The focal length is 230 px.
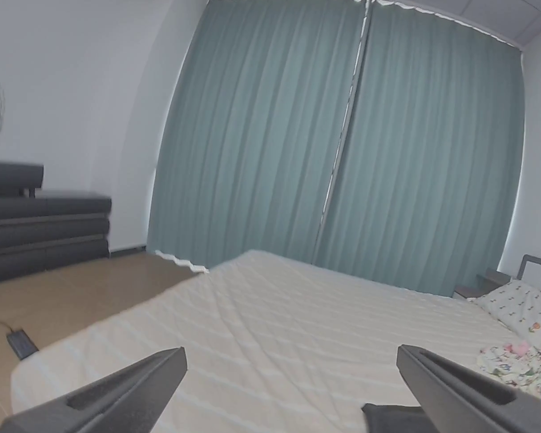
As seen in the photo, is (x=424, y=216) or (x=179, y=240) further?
(x=179, y=240)

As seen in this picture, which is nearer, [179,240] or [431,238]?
[431,238]

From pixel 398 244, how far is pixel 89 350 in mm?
1910

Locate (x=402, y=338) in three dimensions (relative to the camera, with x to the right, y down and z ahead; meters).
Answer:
(0.480, 0.441, 0.690)

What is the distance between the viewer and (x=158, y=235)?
2194 mm

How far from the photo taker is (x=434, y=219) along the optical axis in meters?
1.589

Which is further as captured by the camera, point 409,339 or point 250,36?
point 250,36

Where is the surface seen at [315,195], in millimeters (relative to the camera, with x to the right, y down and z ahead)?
(351, -172, 1813)

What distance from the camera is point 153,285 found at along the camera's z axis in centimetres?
161.2

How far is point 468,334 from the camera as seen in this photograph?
74.6 centimetres

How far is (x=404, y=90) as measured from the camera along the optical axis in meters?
1.628

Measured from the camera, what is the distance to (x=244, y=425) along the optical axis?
302 millimetres

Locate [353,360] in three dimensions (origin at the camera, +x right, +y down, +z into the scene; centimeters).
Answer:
(22.8, 39.8, 54.2)

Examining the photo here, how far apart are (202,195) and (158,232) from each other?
2.032 ft

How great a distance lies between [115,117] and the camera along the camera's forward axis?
1724mm

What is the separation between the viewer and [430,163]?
5.202 ft

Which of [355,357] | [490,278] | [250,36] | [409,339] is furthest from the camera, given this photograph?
[250,36]

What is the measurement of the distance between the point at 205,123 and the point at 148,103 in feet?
1.859

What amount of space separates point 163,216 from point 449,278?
2.662 metres

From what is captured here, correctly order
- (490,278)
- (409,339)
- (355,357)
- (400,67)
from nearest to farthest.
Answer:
1. (355,357)
2. (409,339)
3. (490,278)
4. (400,67)

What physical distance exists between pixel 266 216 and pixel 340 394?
1.577 meters

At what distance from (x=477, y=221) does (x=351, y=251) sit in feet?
3.726

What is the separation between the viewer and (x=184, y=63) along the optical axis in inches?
83.71
